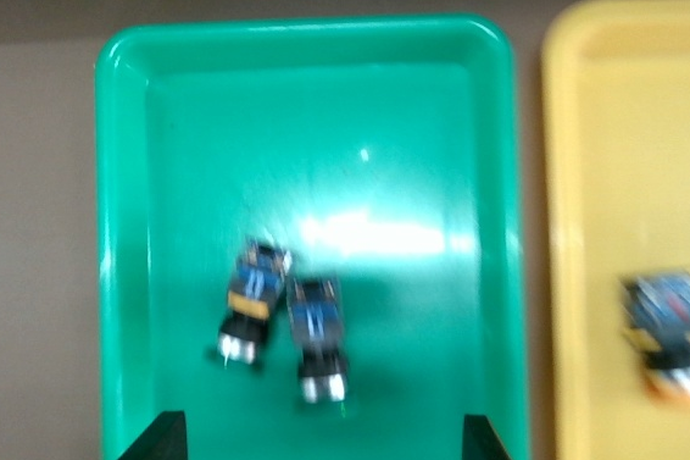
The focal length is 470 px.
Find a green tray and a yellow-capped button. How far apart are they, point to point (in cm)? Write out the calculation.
Green tray: pixel (187, 143), depth ≈ 30.5 cm
Yellow-capped button: pixel (667, 348), depth ≈ 28.0 cm
Offset in the image plane ≈ 32.3 cm
Depth offset = 30.5 - 28.0 = 2.5 cm
Distance = √(offset in the image plane² + depth offset²) = √(32.3² + 2.5²) = 32.4 cm
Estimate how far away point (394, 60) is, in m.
0.303
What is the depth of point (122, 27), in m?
0.310
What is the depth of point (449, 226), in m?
0.302
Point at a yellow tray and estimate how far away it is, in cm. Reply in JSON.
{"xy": [649, 143], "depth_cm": 30.3}
